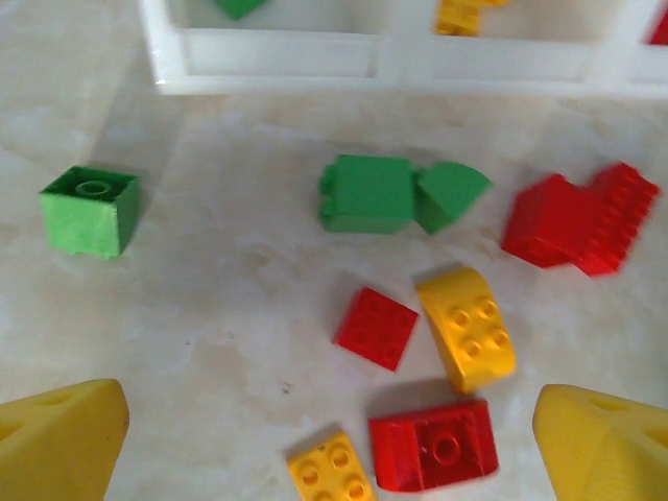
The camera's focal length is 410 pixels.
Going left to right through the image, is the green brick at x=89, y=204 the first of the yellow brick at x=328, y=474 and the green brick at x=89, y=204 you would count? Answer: Yes.
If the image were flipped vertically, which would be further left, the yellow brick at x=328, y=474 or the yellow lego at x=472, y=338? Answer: The yellow brick.
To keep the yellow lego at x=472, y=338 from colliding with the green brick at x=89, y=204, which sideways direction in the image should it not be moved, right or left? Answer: Left.
